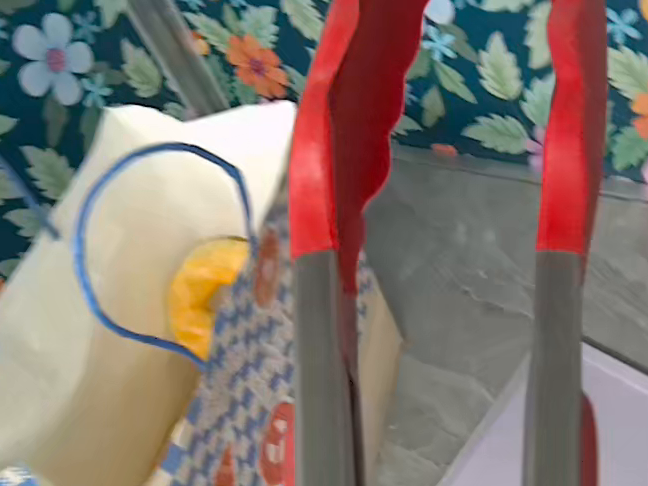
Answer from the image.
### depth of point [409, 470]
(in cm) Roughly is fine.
It's roughly 56 centimetres from the lens.

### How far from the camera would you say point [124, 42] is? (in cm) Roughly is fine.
That's 88 centimetres.

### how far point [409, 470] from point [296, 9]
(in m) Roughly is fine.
Around 0.47 metres.

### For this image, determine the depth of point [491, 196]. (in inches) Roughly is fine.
28 inches from the camera.

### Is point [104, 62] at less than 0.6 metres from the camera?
Nope

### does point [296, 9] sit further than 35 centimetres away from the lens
Yep

